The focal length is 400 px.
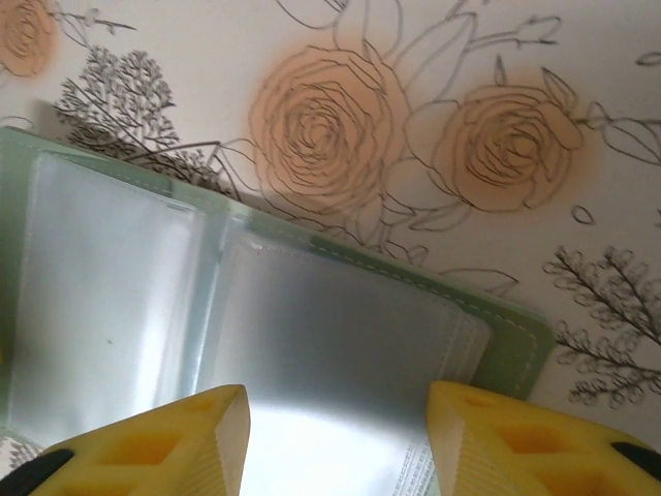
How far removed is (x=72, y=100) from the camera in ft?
0.400

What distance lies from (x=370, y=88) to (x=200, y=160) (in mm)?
50

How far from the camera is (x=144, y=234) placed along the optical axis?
4.39 inches

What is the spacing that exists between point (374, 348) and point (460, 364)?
0.065 ft

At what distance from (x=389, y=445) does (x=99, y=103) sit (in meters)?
0.126

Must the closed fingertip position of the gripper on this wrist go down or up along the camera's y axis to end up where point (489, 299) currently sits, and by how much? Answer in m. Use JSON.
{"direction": "up", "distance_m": 0.024}

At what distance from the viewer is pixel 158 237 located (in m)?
0.110

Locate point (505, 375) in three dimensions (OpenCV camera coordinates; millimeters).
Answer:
(38, 28, 89)

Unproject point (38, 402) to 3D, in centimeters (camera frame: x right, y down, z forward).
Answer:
(-10.3, 5.4, 13.9)

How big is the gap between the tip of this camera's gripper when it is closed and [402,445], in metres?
0.022

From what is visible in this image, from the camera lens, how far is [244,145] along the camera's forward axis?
0.104m

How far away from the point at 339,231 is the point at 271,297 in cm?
2.4

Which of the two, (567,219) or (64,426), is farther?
(64,426)

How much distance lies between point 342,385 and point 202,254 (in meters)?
0.050

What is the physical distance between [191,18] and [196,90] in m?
0.018

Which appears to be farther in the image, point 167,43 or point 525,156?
point 167,43

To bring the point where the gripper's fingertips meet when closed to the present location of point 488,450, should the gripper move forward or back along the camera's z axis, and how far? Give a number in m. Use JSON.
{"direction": "back", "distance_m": 0.031}

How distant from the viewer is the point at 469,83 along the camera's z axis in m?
0.084

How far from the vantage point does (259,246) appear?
102mm

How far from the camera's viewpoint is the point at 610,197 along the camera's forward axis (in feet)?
0.258

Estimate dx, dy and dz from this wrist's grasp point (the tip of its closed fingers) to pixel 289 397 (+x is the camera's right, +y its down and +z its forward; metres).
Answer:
(-0.013, 0.004, 0.013)

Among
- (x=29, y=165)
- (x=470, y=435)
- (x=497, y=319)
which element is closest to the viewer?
(x=470, y=435)

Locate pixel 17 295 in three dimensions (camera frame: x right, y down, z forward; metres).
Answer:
(-0.104, 0.016, 0.131)

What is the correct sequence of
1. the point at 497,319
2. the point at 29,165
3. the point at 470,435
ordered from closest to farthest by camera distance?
1. the point at 470,435
2. the point at 497,319
3. the point at 29,165

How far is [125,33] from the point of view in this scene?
0.111 metres

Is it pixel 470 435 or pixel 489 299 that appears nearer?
pixel 470 435

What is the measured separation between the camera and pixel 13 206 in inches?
4.86
